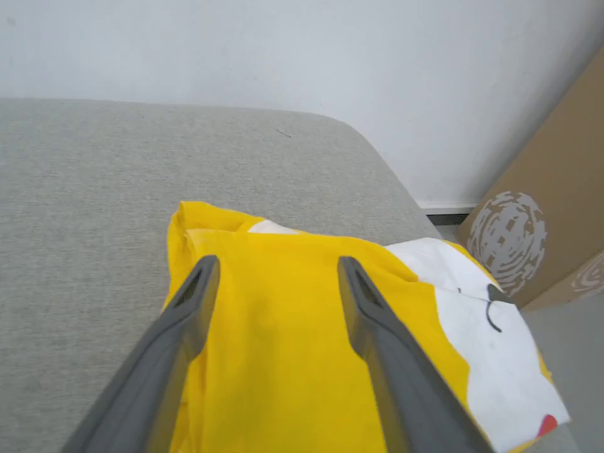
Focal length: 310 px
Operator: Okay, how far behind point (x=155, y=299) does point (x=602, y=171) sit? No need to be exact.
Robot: 35 cm
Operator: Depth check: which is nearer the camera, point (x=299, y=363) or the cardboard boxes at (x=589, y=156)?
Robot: point (x=299, y=363)
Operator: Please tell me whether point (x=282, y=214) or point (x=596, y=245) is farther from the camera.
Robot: point (x=596, y=245)
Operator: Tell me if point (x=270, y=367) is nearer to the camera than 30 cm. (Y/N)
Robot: Y
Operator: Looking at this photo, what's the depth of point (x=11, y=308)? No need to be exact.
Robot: 15 cm
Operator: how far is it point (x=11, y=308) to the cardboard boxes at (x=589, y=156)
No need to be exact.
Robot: 77 cm
